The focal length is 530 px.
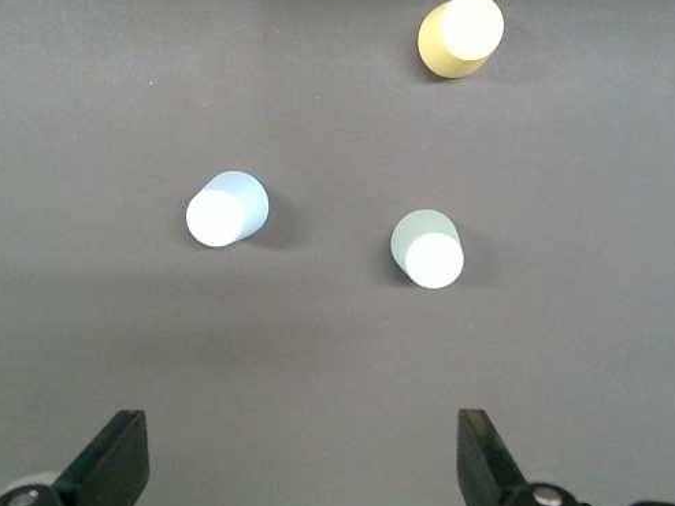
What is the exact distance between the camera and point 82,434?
0.67 m

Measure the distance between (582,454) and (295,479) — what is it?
35.9 centimetres

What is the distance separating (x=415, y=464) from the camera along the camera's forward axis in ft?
2.19

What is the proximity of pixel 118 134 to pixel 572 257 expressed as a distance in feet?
1.74

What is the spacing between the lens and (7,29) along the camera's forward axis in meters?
0.56

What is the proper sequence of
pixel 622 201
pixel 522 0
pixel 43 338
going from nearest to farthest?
pixel 522 0
pixel 622 201
pixel 43 338

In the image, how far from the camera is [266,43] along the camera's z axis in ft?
1.82

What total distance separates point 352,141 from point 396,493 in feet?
1.45

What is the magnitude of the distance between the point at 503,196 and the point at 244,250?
297mm

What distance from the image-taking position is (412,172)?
0.58m

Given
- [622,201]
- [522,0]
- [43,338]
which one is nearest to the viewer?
[522,0]

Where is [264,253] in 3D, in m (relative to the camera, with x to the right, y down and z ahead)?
(-0.084, 0.001, 0.609)

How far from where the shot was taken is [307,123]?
1.886 ft

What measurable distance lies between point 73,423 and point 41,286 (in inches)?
7.18

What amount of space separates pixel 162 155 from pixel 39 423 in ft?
1.26

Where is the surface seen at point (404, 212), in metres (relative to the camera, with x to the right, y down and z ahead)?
(0.075, -0.045, 0.595)

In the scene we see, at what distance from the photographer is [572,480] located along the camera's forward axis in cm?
66.8

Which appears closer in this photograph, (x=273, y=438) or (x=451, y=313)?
(x=451, y=313)

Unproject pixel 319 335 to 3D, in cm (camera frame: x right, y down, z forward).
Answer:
(-2.1, 9.8, 63.1)

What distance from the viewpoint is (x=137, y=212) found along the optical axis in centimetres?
60.2

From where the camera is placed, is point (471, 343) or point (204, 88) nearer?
point (204, 88)

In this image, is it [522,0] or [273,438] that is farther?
[273,438]

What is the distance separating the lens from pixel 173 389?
2.140ft
